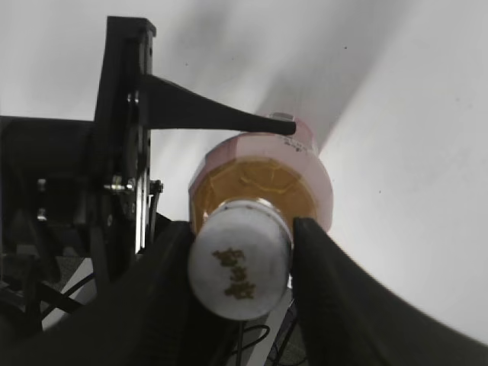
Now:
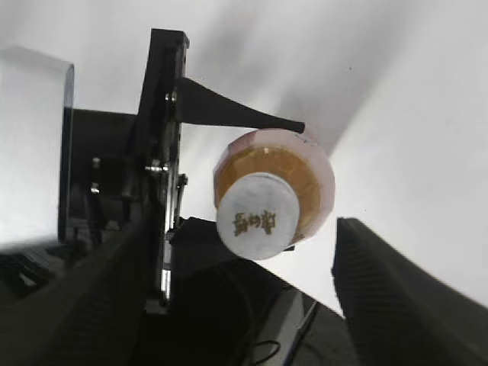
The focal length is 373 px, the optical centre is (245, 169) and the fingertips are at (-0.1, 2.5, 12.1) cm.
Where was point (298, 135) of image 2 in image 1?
[289, 141]
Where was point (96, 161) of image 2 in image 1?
[42, 183]
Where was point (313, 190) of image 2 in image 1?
[309, 211]
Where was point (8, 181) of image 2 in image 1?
out of view
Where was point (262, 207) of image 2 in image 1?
[242, 262]
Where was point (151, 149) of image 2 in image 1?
[113, 160]
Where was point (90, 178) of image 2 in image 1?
[36, 203]
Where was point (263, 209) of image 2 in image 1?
[243, 265]
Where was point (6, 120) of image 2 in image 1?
out of view
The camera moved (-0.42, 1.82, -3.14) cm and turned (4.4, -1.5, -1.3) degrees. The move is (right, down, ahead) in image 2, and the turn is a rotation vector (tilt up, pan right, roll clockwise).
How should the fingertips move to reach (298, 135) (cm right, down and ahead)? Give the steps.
In image 1: (289, 141)
Lens distortion: small
Without the rotation = (289, 141) rotated by (-4.4, 1.5, 1.3) degrees = (299, 171)
Shift in y = 171 - 135 = 36 px
Pixels from centre = 171 - 169 = 2 px
Depth = (focal length * move down - pixels from centre * move ahead) / shift = (373 * 1.82 - 2 * (-3.14)) / 36 = (678.86 - (-6.28)) / 36 = 685.14 / 36 = 19.0 cm
Right of the camera = (x - centre x) * depth / focal length = (298 - 245) * 19.0 / 373 = 2.7 cm
Down from the camera = (y - centre y) * depth / focal length = (135 - 169) * 19.0 / 373 = -1.7 cm
Offset = (right, down, depth) - fingertips = (2.7, -1.7, 19.0) - (-0.1, 2.5, 12.1) = (2.8, -4.2, 6.9) cm
Would the fingertips close on that exact spot? no
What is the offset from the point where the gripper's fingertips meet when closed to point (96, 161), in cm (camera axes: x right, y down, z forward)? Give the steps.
In image 1: (42, 183)
Lens distortion: small
Without the rotation = (42, 183) rotated by (-4.4, 1.5, 1.3) degrees = (53, 207)
Shift in y = 207 - 161 = 46 px
Pixels from centre = 207 - 169 = 38 px
Depth = (focal length * move down - pixels from centre * move ahead) / shift = (373 * 1.82 - 38 * (-3.14)) / 46 = (678.86 - (-119.32)) / 46 = 798.18 / 46 = 17.4 cm
Right of the camera = (x - centre x) * depth / focal length = (96 - 245) * 17.4 / 373 = -7.0 cm
Down from the camera = (y - centre y) * depth / focal length = (161 - 169) * 17.4 / 373 = -0.4 cm
Offset = (right, down, depth) - fingertips = (-7.0, -0.4, 17.4) - (-0.1, 2.5, 12.1) = (-6.9, -2.9, 5.3) cm
Would the fingertips close on that exact spot? no
